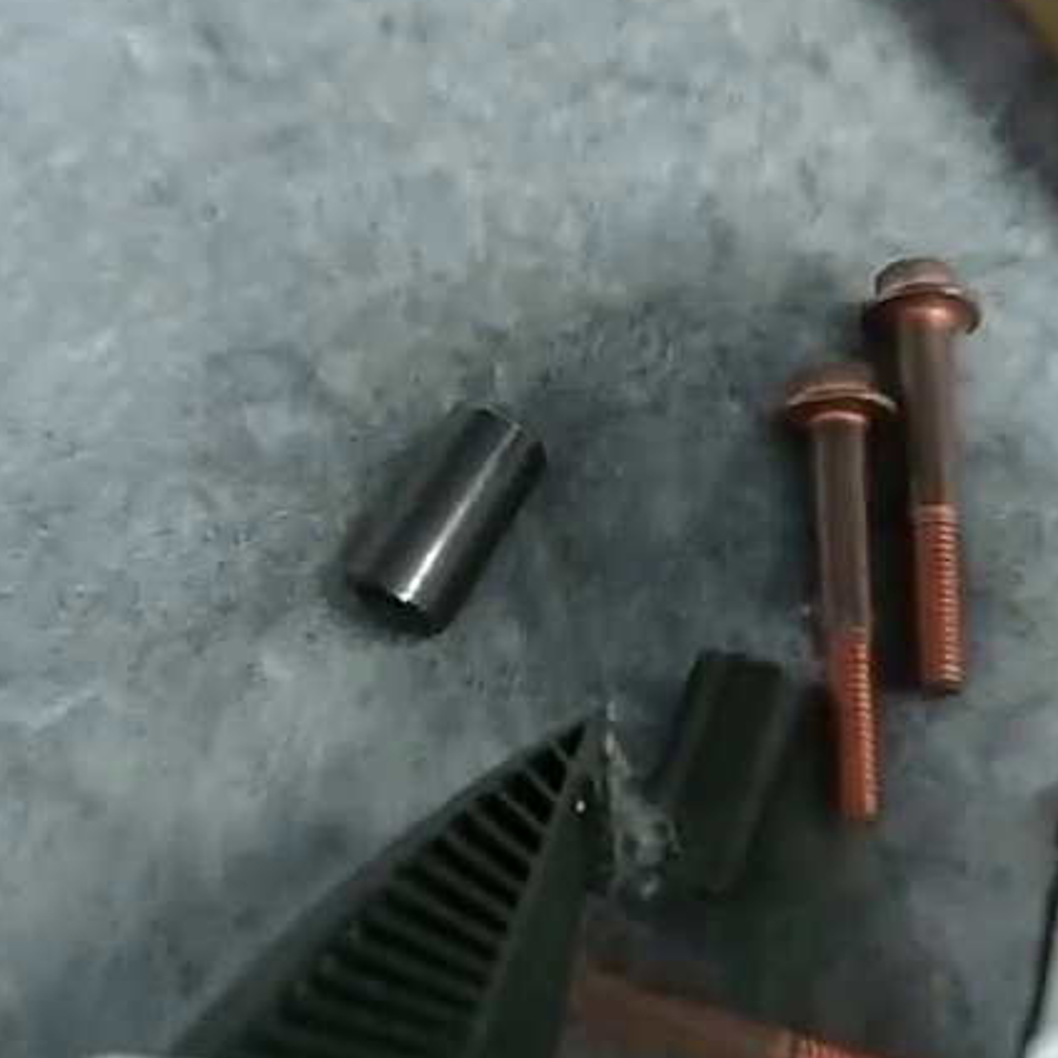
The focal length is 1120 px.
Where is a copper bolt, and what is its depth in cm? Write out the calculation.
Pixel: (924, 308)
Edge pixels: (920, 258), (920, 682)
Size in pixels = 682 - 258 = 424 px
Actual size ~ 7.2 cm
Depth = focal length * actual size / size in pixels = 1120 * 7.2 / 424 = 19.0 cm
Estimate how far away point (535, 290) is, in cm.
20.2
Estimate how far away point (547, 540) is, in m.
0.182
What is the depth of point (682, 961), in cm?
15.7
